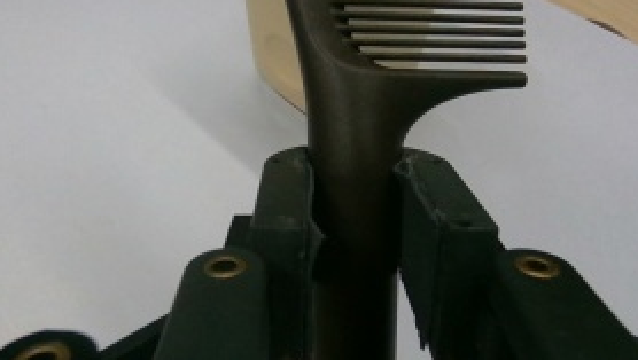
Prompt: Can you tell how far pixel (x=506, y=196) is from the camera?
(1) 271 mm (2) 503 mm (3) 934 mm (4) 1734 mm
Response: (1) 271 mm

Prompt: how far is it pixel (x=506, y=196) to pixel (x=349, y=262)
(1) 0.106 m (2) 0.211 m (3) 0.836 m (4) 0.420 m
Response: (2) 0.211 m

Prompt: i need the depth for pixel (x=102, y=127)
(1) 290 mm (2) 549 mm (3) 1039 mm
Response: (1) 290 mm

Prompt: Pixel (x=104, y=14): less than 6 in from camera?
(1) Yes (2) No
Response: (2) No

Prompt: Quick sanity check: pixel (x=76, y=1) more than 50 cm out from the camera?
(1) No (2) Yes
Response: (1) No

